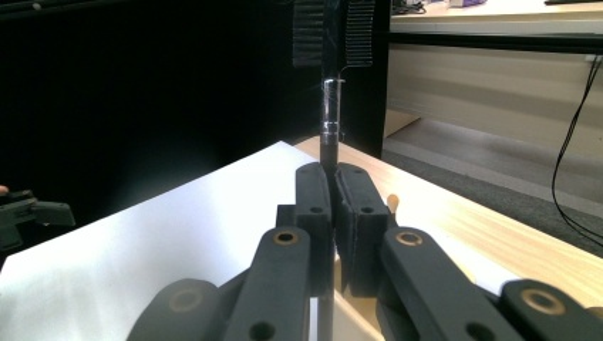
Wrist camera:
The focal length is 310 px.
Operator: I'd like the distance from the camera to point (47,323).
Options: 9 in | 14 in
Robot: 14 in
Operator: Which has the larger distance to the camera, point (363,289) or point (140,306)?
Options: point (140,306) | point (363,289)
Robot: point (140,306)
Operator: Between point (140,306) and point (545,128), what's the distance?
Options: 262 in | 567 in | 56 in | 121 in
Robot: 56 in
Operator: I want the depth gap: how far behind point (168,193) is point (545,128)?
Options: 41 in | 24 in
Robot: 24 in
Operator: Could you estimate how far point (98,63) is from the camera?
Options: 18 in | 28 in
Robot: 28 in
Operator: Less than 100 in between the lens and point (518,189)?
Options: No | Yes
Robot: Yes
